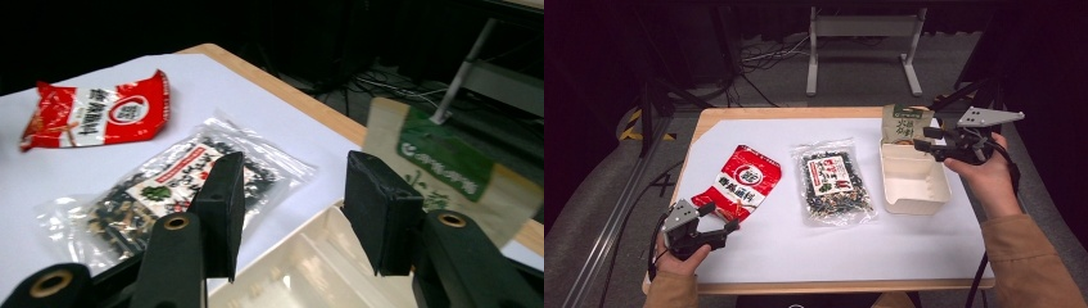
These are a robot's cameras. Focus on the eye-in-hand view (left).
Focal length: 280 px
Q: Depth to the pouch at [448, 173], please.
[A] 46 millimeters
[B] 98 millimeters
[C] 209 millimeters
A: [C]
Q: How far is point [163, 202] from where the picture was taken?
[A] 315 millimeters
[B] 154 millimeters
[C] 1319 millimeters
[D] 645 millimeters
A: [A]
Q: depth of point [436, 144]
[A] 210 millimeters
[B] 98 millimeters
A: [A]
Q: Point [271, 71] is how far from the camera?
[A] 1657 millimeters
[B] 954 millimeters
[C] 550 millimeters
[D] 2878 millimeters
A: [A]
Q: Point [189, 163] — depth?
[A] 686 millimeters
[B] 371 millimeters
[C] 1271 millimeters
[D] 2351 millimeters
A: [B]
